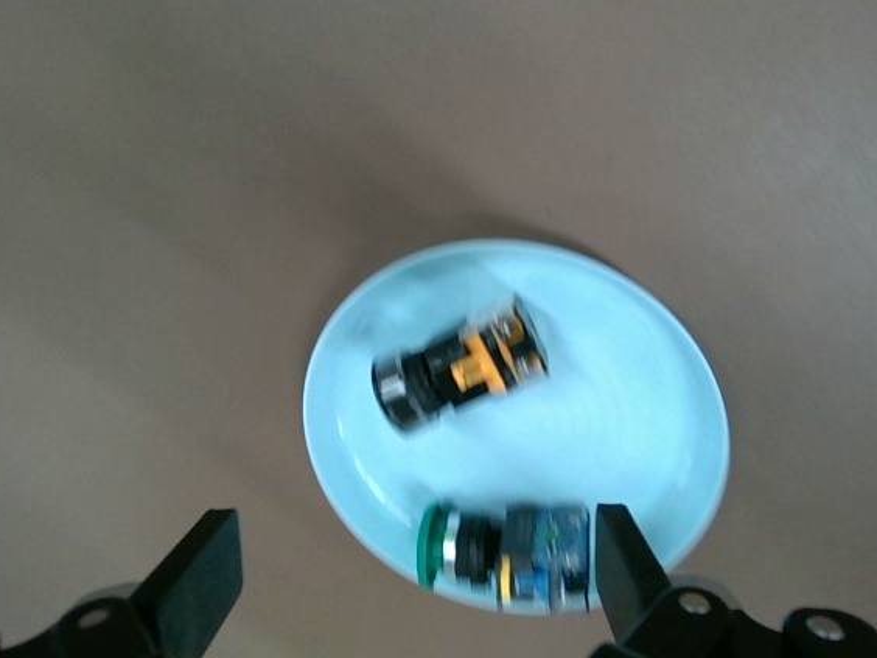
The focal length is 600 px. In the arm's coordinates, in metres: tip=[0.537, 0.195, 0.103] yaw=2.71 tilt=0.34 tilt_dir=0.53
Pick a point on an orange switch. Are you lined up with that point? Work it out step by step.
Orange switch: pixel (457, 372)
Going straight down, the gripper lands at: (469, 384)
Offset right in the image ≈ -0.004 m
Offset up in the image ≈ 0.005 m
Image right, in the arm's axes = (cos(yaw), sin(yaw)) = (cos(2.71), sin(2.71)) = (-0.908, 0.418)
Image up, in the arm's axes = (-sin(yaw), cos(yaw)) = (-0.418, -0.908)
Move = offset right × image right + offset up × image up = -0.004 × (-0.908, 0.418) + 0.005 × (-0.418, -0.908) = (0.002, -0.006) m
Target = tip + move = (0.537, 0.195) + (0.002, -0.006) = (0.539, 0.189) m
Length of the move = √(0.002² + (-0.006)²) = 0.006 m
Lined up (within 0.02 m)? 0.006 < 0.02, so yes
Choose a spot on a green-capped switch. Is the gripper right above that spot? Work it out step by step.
Green-capped switch: pixel (506, 549)
Going straight down, the gripper lands at: (469, 384)
Offset right in the image ≈ 0.013 m
Offset up in the image ≈ -0.086 m
Image right, in the arm's axes = (cos(yaw), sin(yaw)) = (cos(2.71), sin(2.71)) = (-0.908, 0.418)
Image up, in the arm's axes = (-sin(yaw), cos(yaw)) = (-0.418, -0.908)
Move = offset right × image right + offset up × image up = 0.013 × (-0.908, 0.418) + (-0.086) × (-0.418, -0.908) = (0.024, 0.084) m
Target = tip + move = (0.537, 0.195) + (0.024, 0.084) = (0.561, 0.279) m
Length of the move = √(0.024² + 0.084²) = 0.087 m
Lined up (within 0.02 m)? 0.087 ≥ 0.02, so no
